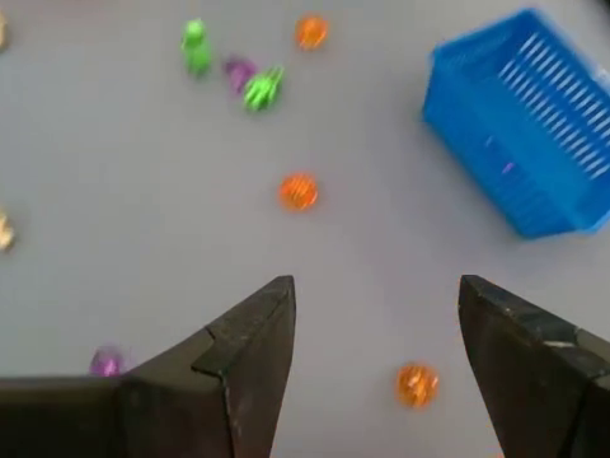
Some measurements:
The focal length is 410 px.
Prompt: Does the ray from the fingers go within 4 centimetres of the small green hand-shaped trinket near (262, 87)? (yes/no)
Response: No

Prompt: Along the gripper's forward direction, how far do the fingertips have left to the small green hand-shaped trinket near (262, 87)?
Response: 20.8 centimetres

